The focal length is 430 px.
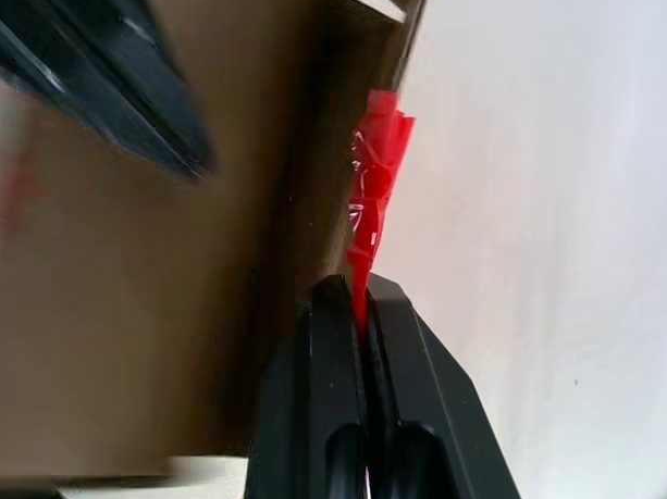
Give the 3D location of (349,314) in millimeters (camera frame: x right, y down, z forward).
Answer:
(3, 11, 72)

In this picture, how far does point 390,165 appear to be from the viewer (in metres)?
0.08

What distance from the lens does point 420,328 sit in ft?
0.23

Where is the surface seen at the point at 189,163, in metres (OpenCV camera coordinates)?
(-0.027, -0.016, 0.081)

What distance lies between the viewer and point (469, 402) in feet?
0.21

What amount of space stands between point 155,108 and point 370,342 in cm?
5.3

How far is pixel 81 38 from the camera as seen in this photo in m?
0.06

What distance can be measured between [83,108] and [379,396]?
6.2cm

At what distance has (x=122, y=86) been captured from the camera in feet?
0.22

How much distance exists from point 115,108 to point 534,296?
0.19 metres

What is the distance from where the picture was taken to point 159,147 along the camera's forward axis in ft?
0.25

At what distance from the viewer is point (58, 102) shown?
0.06m

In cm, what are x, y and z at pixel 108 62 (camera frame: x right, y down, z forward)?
(-3.4, -2.8, 6.4)

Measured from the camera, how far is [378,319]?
71mm

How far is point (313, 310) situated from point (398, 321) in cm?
1.4

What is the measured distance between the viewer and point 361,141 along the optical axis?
0.09 m
